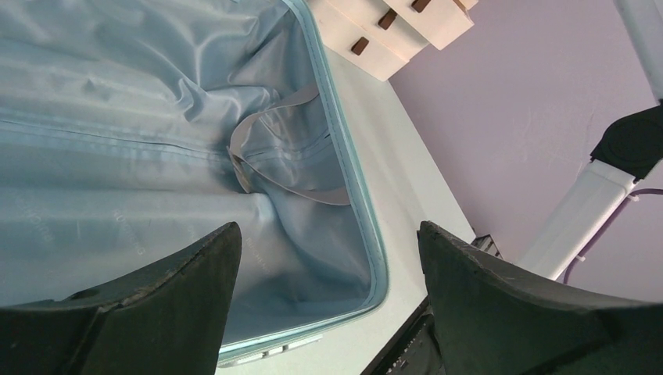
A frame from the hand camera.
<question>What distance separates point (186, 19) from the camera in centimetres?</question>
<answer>39.4</answer>
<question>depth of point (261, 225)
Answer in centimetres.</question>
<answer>36.5</answer>
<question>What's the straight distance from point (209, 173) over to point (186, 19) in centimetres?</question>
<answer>18.9</answer>
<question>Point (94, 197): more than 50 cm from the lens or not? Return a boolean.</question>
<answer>False</answer>
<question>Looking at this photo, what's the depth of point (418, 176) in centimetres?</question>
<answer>72.2</answer>
